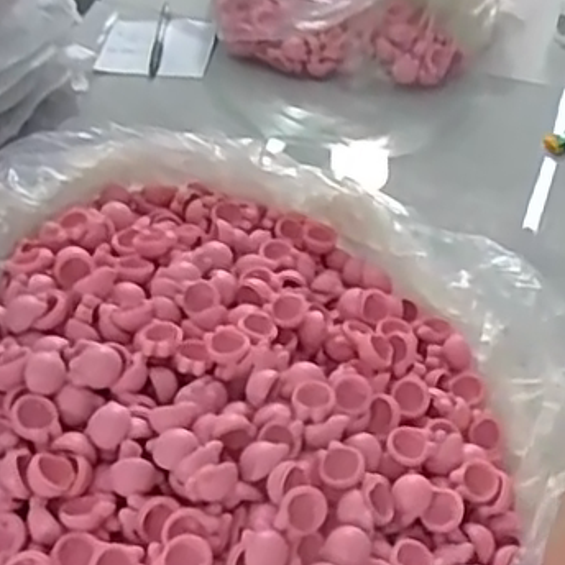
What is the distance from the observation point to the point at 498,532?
615mm

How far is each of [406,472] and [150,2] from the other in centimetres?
75.6

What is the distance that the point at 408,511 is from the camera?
0.599 m

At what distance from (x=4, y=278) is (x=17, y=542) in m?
0.221

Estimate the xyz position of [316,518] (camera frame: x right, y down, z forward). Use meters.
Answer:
(0.021, 0.144, 0.565)

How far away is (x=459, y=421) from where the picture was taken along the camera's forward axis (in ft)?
2.159

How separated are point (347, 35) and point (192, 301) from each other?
44.1 cm

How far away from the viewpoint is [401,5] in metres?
0.985

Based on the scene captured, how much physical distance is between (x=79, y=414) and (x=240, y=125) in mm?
517

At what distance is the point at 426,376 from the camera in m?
0.695

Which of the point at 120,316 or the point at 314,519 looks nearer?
the point at 314,519

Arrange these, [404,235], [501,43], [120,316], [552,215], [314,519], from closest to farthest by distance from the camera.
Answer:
[314,519]
[120,316]
[404,235]
[552,215]
[501,43]

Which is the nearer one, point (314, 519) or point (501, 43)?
point (314, 519)

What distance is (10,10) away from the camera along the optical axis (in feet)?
2.949

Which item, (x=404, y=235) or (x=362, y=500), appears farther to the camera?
(x=404, y=235)

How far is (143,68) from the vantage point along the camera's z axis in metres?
1.053

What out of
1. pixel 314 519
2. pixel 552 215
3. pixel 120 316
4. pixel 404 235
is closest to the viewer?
pixel 314 519

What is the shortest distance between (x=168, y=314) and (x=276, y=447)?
0.465 ft

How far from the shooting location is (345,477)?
595mm

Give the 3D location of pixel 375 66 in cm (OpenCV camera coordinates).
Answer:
(10.0, -23.2, 97.4)

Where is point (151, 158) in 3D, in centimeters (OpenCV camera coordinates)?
(-11.3, -10.9, 81.5)

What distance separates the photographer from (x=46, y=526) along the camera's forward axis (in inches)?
22.58

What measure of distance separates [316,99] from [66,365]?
0.538 meters
